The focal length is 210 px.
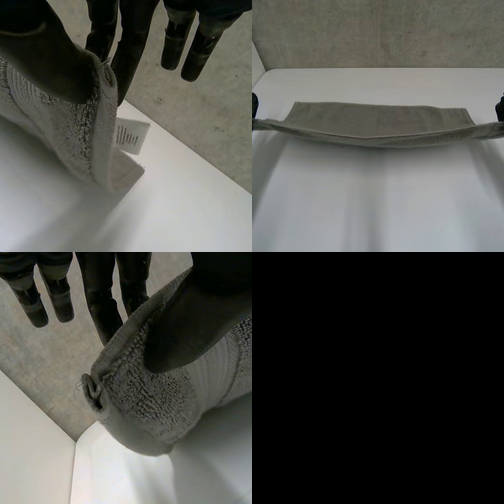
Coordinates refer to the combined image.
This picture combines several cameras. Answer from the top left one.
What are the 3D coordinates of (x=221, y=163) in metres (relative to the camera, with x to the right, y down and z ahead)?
(0.308, 0.120, 0.695)

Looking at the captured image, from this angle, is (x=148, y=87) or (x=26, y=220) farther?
(x=148, y=87)

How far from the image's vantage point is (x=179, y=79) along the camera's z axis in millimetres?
694

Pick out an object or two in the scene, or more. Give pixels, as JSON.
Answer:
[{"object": "white care label", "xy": [130, 136]}]

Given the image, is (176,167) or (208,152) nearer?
(176,167)

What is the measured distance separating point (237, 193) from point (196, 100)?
303mm

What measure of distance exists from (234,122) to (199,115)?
101 mm

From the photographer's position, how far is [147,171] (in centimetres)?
49.0

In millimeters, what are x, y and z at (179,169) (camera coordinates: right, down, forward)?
(143, 117, 574)

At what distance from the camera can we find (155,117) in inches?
29.70

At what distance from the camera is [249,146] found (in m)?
0.652

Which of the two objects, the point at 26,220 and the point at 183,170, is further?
the point at 183,170

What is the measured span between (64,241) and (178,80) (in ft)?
1.905

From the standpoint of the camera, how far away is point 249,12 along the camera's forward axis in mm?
582

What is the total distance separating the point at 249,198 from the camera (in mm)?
647

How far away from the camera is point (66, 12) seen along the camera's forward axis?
0.822m

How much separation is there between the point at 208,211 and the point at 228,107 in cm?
32.3

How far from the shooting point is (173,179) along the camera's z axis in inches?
20.44
